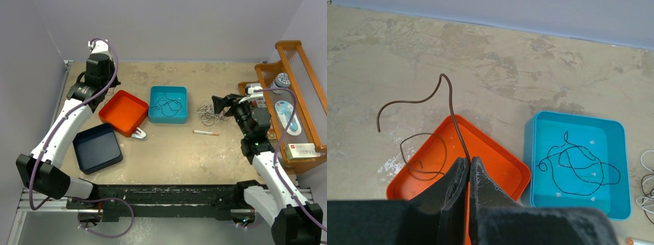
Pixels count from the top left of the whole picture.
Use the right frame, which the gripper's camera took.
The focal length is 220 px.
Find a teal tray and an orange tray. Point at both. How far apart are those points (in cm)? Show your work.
Teal tray: at (619, 169), depth: about 42.4 cm
Orange tray: at (502, 163), depth: about 43.3 cm
Difference across the image: about 22.8 cm
Depth difference = 43.3 - 42.4 = 0.9 cm
Distance = sqrt(difference across the image^2 + depth difference^2) = sqrt(22.8^2 + 0.9^2) = 22.8 cm
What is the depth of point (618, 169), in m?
0.426
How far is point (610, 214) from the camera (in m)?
0.423
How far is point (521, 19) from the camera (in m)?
0.509
